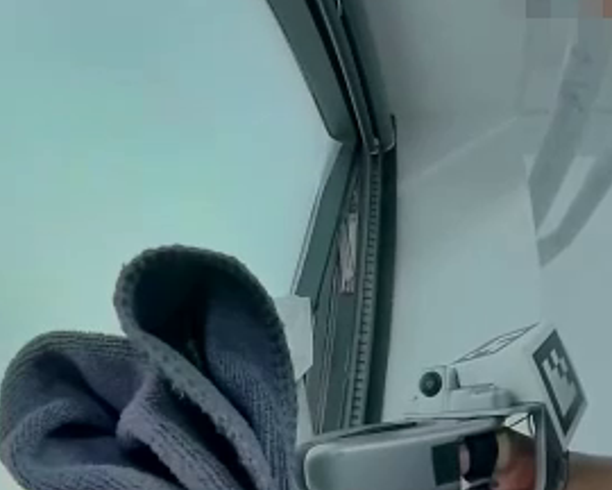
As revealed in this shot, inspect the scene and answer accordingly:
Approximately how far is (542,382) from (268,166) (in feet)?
1.39

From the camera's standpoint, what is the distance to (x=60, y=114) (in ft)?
0.73

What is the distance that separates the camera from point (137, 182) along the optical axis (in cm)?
29.3

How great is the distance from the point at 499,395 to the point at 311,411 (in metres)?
0.40

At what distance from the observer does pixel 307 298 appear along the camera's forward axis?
22.52 inches

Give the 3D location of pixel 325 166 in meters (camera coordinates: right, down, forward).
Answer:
(0.038, -0.152, 0.685)

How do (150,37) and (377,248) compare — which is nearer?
(150,37)

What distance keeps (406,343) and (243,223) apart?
32.8 cm

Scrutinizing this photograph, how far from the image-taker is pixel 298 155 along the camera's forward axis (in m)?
0.58

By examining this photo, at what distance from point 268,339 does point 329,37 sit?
537 millimetres

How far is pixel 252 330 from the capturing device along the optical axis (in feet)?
0.30

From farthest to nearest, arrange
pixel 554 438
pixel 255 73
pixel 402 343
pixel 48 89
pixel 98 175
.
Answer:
pixel 402 343 → pixel 255 73 → pixel 98 175 → pixel 48 89 → pixel 554 438

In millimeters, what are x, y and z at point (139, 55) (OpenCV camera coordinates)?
(-142, -180, 286)

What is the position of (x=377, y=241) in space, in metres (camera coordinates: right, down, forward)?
(0.126, -0.008, 0.621)

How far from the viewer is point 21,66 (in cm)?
19.1

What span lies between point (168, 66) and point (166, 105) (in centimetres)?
4.1

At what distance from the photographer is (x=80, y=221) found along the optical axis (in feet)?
0.79

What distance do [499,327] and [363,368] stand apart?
0.766ft

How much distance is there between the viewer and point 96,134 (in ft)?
0.83

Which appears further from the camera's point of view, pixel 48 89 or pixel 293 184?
pixel 293 184

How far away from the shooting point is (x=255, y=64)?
1.488 ft

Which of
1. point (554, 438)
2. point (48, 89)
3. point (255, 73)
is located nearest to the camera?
point (554, 438)

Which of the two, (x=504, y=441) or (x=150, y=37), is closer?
(x=504, y=441)
